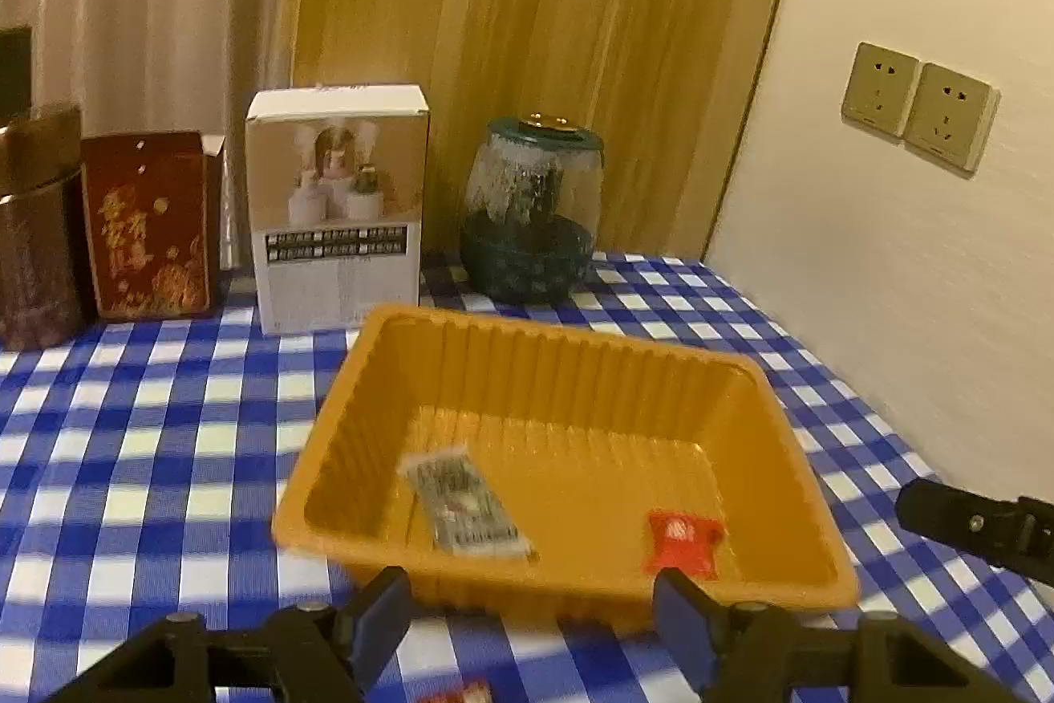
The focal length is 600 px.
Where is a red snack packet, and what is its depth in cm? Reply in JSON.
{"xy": [681, 540], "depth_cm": 32.2}
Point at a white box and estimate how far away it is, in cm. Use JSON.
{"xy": [338, 211], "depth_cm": 41.0}
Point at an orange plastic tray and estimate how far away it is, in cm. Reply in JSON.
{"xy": [358, 440], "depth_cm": 31.8}
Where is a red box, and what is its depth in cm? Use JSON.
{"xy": [150, 227], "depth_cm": 38.4}
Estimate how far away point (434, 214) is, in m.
0.58
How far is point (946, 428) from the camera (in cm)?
44.8
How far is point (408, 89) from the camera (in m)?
0.42
